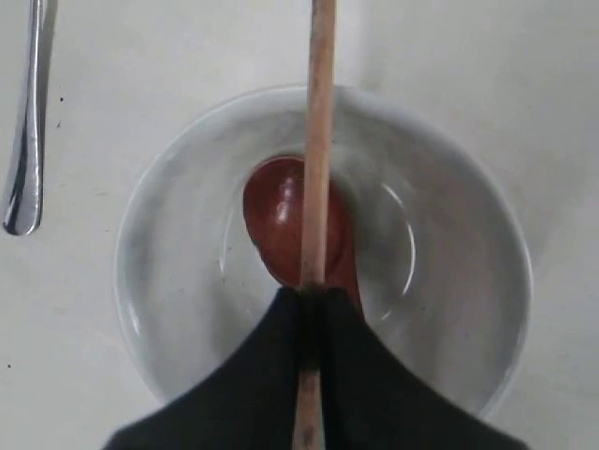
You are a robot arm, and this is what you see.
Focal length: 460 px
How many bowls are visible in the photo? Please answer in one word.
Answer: One
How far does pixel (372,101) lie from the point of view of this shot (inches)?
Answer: It's 5.0 in away.
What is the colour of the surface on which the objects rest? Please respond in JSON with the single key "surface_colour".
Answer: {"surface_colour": "white"}
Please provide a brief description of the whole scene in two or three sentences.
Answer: A pale round bowl containing a dark red, spoon-like utensil rests on a white surface. A slender brown stick is held in front of it by a dark gripper at the bottom of the view. Part of a shiny metal utensil is visible at the upper left.
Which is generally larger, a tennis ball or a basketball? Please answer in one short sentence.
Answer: A basketball is larger than a tennis ball.
